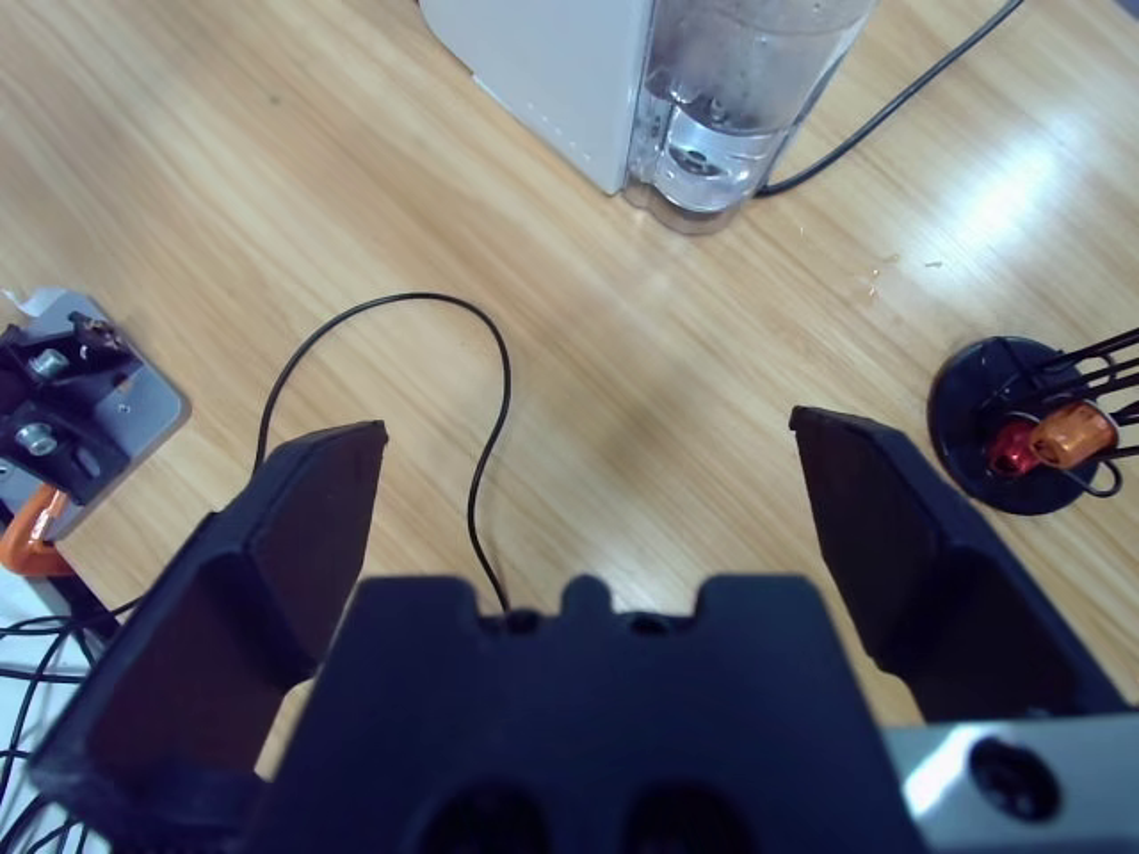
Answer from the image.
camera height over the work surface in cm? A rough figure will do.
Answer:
31 cm
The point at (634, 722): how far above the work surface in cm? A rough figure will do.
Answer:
26 cm
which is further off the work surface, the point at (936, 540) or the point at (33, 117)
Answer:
The point at (936, 540)
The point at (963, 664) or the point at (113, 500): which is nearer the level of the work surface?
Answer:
The point at (113, 500)
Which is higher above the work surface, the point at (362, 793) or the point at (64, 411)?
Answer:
The point at (362, 793)
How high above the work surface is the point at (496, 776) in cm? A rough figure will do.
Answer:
26 cm
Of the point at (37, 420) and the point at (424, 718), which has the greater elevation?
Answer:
The point at (424, 718)
